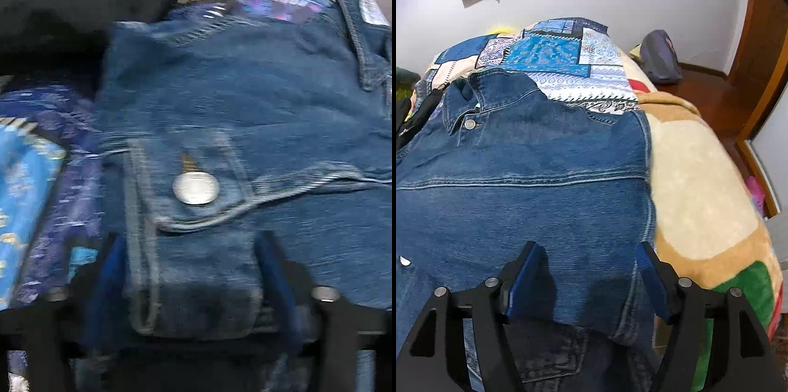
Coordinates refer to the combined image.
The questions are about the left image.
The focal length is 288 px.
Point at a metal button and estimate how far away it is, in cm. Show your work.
Location: (196, 189)
Edge pixels: (172, 185), (218, 191)
Apparent size = √((218 - 172)² + (191 - 185)²) = 46 px
Actual size ≈ 2.1 cm
Depth = focal length × actual size / apparent size = 288 × 2.1 / 46 = 13.1 cm
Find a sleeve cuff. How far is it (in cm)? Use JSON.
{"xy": [196, 230], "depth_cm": 12.0}
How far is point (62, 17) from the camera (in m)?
0.158
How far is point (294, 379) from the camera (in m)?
0.088
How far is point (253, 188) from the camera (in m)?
0.135
